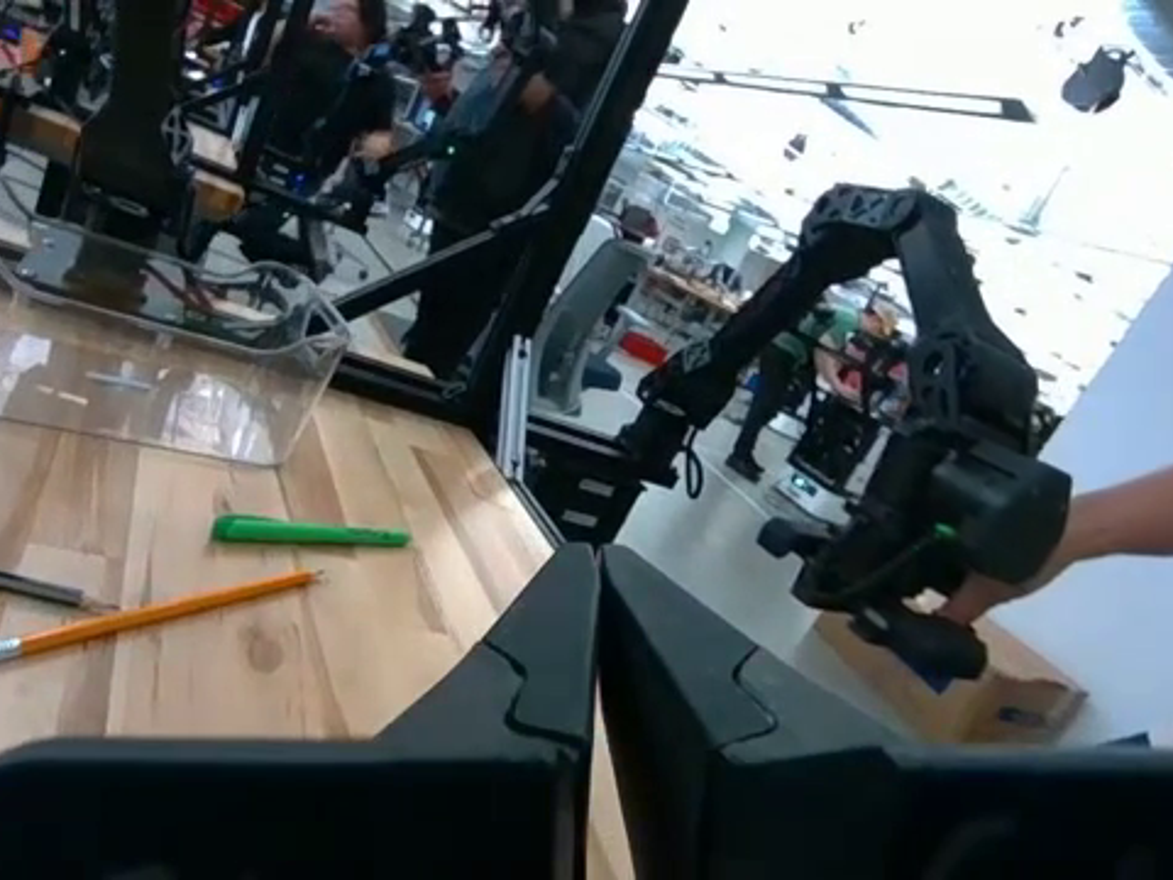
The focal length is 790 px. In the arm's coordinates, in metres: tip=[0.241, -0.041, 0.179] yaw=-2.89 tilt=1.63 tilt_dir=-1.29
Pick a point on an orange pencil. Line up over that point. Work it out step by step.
Orange pencil: pixel (6, 649)
Going straight down, the gripper lands: below the picture
Gap right in the picture ≈ -0.154 m
Gap up in the picture ≈ 0.174 m
Picture right, in the arm's axes = (cos(yaw), sin(yaw)) = (cos(-2.89), sin(-2.89)) = (-0.969, -0.249)
Picture up, in the arm's axes = (-sin(yaw), cos(yaw)) = (0.249, -0.969)
Move = gap right × picture right + gap up × picture up = -0.154 × (-0.969, -0.249) + 0.174 × (0.249, -0.969) = (0.193, -0.130) m
Target = tip + move = (0.241, -0.041) + (0.193, -0.130) = (0.434, -0.171) m
Length of the move = √(0.193² + (-0.130)²) = 0.233 m
Already lined up (within 0.02 m)? 0.233 ≥ 0.02, so no
